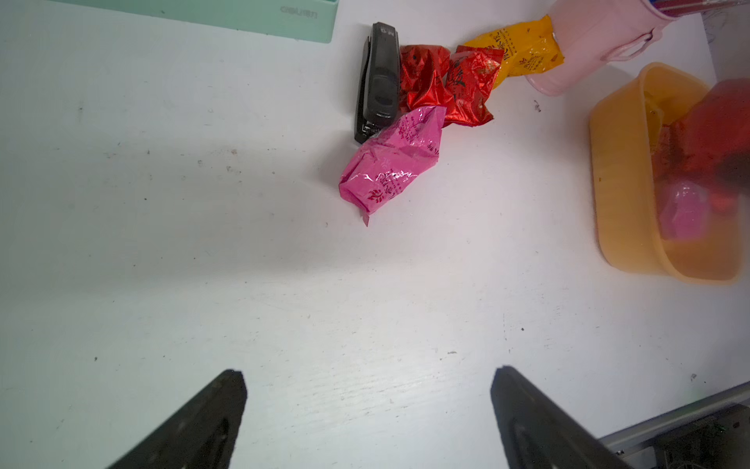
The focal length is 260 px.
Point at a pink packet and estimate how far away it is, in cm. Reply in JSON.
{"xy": [397, 155], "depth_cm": 21.6}
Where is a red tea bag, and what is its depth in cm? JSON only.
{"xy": [475, 64], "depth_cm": 26.5}
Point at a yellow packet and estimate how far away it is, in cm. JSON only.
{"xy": [527, 41], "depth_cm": 28.2}
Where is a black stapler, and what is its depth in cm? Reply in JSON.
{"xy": [379, 83], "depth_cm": 23.0}
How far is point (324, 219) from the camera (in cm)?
24.2
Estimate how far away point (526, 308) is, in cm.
29.4
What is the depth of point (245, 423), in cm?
20.4
